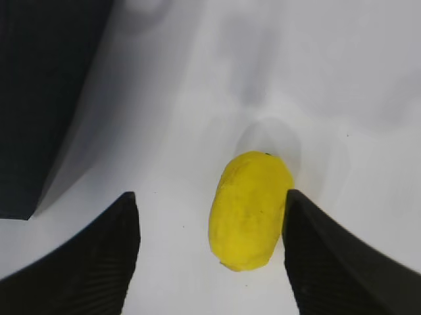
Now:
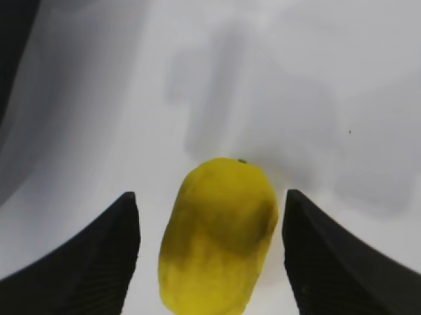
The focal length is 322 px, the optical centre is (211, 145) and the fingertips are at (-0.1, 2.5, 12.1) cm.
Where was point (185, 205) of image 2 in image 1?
[227, 185]
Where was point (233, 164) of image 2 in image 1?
[261, 156]
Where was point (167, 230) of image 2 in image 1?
[215, 199]
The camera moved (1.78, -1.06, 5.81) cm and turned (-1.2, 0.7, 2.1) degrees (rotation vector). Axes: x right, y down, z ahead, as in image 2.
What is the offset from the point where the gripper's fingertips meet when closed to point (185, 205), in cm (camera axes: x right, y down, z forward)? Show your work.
Match in image 1: (227, 185)
Lens distortion: small
Without the rotation = (227, 185) rotated by (1.2, -0.7, -2.1) degrees = (224, 178)
Disparity in x = 224 - 185 = 39 px
Pixels from centre = 224 - 211 = 13 px
Depth = (focal length * move right - pixels from centre * move ahead) / disparity = (322 * 1.78 - 13 * 5.81) / 39 = (573.16 - 75.53) / 39 = 497.63 / 39 = 12.8 cm
Right of the camera = (x - centre x) * depth / focal length = (185 - 211) * 12.8 / 322 = -1.0 cm
Down from the camera = (y - centre y) * depth / focal length = (205 - 145) * 12.8 / 322 = 2.4 cm
From the fingertips = (right, down, depth) - fingertips = (-1.0, 2.4, 12.8) - (-0.1, 2.5, 12.1) = (-0.9, -0.1, 0.7) cm
Would the fingertips close on that exact spot? maybe
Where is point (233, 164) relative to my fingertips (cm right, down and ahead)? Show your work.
Match in image 1: (261, 156)
Lens distortion: small
Without the rotation = (261, 156) rotated by (1.2, -0.7, -2.1) degrees = (257, 147)
Disparity in x = 257 - 233 = 24 px
Pixels from centre = 257 - 211 = 46 px
Depth = (focal length * move right - pixels from centre * move ahead) / disparity = (322 * 1.78 - 46 * 5.81) / 24 = (573.16 - 267.26) / 24 = 305.9 / 24 = 12.7 cm
Right of the camera = (x - centre x) * depth / focal length = (233 - 211) * 12.7 / 322 = 0.9 cm
Down from the camera = (y - centre y) * depth / focal length = (164 - 145) * 12.7 / 322 = 0.7 cm
From the fingertips = (right, down, depth) - fingertips = (0.9, 0.7, 12.7) - (-0.1, 2.5, 12.1) = (1.0, -1.8, 0.6) cm
Would the fingertips close on that exact spot? maybe
